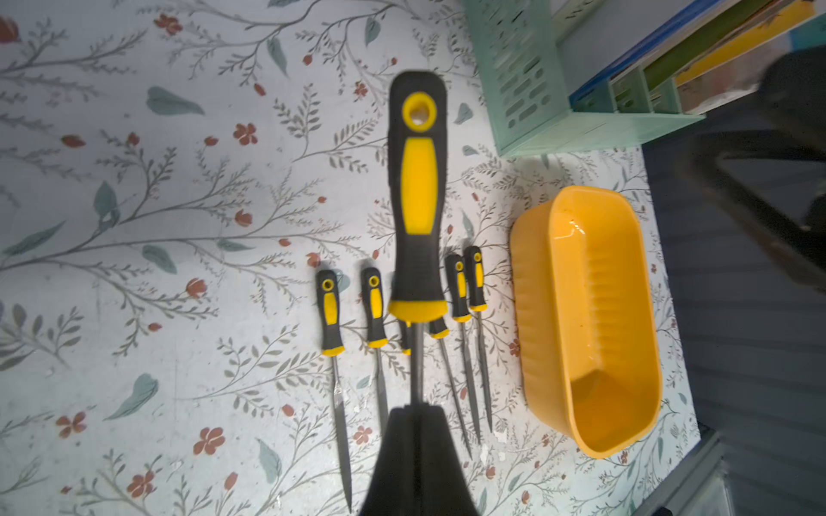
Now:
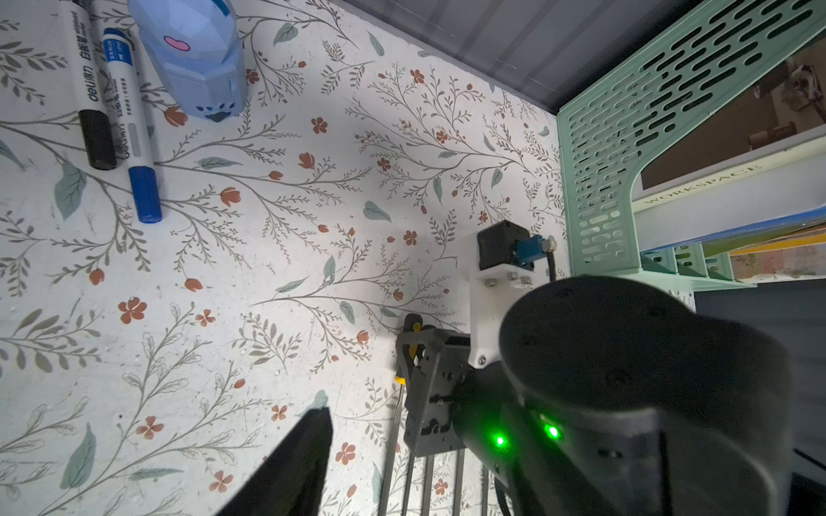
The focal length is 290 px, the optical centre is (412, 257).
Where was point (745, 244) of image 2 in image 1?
[692, 55]
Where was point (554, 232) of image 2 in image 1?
[467, 98]
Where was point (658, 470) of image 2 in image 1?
moved
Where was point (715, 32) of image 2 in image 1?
out of view
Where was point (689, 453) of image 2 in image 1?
moved
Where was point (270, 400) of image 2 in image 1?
[50, 413]
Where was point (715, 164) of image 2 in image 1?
out of view
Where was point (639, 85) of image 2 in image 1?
out of view
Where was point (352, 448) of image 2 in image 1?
[219, 431]
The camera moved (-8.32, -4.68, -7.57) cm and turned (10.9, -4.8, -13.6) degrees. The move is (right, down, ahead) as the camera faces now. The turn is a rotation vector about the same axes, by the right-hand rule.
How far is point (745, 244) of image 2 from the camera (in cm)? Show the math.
In image 1: (692, 55)
Lens distortion: small, but non-square pixels can throw off triangulation
Depth by eye: about 37.7 cm
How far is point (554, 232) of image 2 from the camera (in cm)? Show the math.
In image 1: (467, 98)
Lens distortion: small, but non-square pixels can throw off triangulation
Depth by eye: about 40.8 cm
